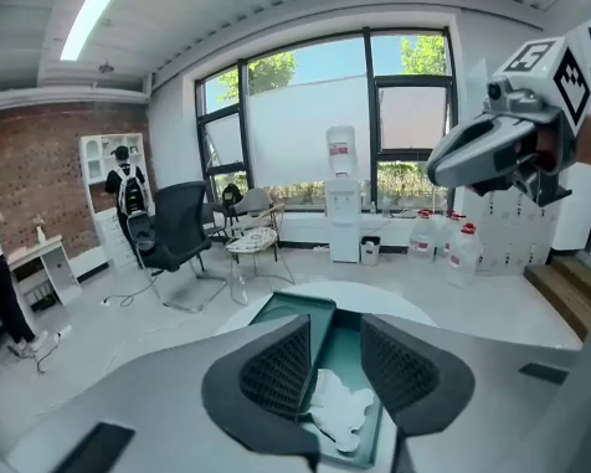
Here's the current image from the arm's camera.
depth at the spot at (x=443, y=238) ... 1.5 metres.
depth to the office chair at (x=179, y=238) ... 1.4 metres.
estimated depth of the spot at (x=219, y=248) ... 2.7 metres.
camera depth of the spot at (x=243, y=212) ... 2.5 metres.
